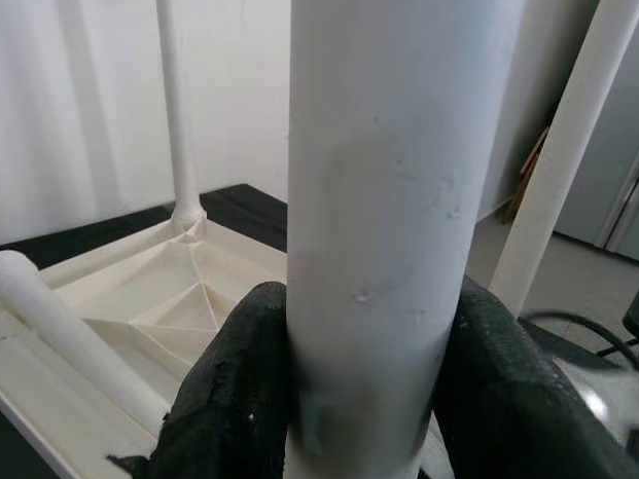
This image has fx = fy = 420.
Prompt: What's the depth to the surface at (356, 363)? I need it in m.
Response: 0.066 m

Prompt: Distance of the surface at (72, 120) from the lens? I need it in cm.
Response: 61.2 cm

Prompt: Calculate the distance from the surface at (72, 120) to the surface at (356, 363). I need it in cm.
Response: 68.4 cm

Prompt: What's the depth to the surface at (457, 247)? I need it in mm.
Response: 63 mm

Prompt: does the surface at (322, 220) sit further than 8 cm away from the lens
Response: no

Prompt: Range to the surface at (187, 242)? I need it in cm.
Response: 61.3 cm

